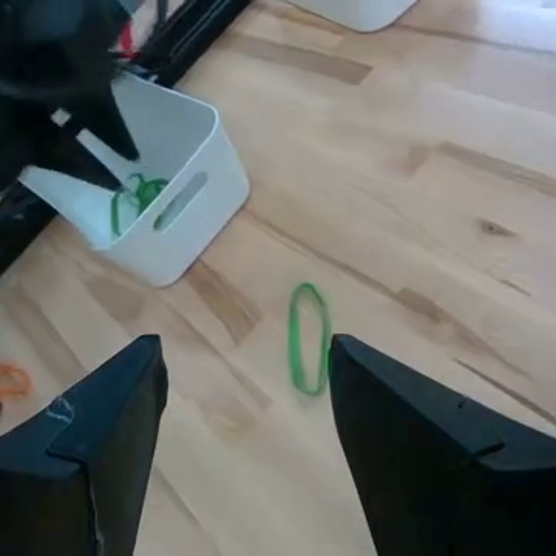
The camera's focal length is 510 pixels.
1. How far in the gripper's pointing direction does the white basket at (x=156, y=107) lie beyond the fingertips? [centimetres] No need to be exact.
The white basket at (x=156, y=107): 38 centimetres.
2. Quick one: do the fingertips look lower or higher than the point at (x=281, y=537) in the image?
In the image, the fingertips appear higher than the point at (x=281, y=537).
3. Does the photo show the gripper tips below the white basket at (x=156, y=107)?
Yes.
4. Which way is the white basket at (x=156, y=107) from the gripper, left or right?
Looks like left.
